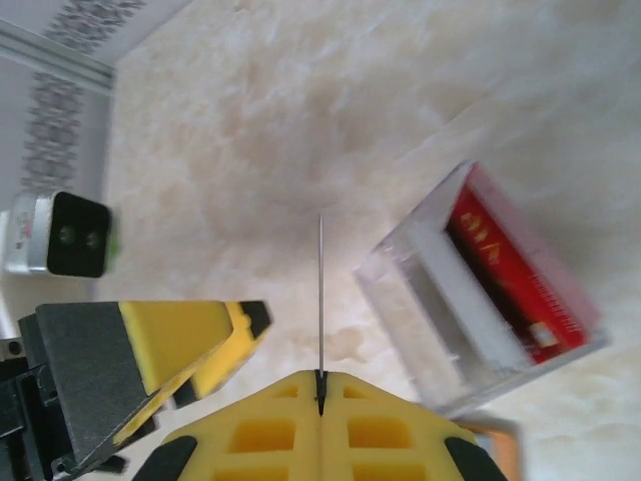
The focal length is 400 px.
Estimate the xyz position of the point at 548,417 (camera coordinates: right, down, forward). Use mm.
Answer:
(127, 96, 217)

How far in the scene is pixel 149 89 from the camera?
1.928ft

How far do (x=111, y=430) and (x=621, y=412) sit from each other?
0.234 meters

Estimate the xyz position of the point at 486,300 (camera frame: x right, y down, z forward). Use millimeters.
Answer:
(76, 25, 180)

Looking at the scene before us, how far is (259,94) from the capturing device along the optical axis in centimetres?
41.3

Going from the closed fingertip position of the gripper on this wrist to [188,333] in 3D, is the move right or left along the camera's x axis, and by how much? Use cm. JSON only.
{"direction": "left", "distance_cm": 5.1}

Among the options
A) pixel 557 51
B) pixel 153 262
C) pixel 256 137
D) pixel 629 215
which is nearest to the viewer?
pixel 629 215

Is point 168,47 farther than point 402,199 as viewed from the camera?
Yes

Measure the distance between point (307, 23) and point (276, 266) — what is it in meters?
0.234

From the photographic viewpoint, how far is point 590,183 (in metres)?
0.215

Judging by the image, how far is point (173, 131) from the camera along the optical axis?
527 mm

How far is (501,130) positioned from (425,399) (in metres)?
0.183

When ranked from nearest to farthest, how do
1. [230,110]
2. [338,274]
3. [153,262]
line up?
[338,274], [230,110], [153,262]

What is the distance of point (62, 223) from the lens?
19.1 cm

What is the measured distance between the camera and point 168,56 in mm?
558

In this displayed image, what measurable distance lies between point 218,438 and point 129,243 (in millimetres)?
583

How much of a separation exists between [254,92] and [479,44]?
23.7 centimetres

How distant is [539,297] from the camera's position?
6.57 inches

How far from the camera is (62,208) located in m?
0.191

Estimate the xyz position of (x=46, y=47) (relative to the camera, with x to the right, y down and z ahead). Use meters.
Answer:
(-0.449, -0.323, 0.639)

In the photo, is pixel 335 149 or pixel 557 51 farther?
pixel 335 149

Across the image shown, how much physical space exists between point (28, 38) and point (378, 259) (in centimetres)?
68.8

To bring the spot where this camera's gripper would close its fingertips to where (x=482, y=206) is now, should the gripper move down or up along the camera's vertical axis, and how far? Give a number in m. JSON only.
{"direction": "up", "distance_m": 0.053}

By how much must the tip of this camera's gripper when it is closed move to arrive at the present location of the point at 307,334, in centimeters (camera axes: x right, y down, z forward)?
(-1.1, 4.1, 24.4)

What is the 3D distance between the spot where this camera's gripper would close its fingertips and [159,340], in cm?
7.7

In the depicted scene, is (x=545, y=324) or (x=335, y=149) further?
(x=335, y=149)

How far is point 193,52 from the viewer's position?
0.512 m
